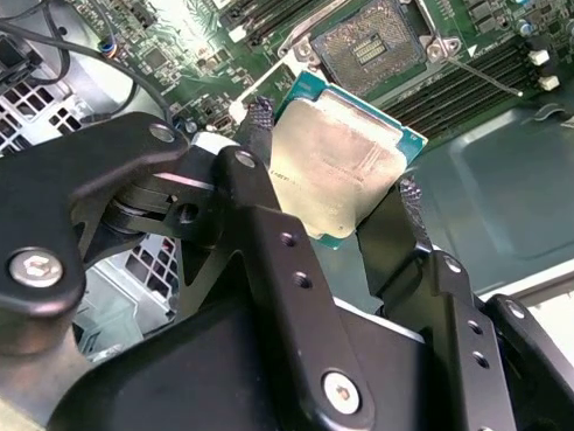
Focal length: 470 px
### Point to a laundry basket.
The camera can't see the laundry basket from here.

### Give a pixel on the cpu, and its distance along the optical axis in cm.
(338,169), 14.3 centimeters

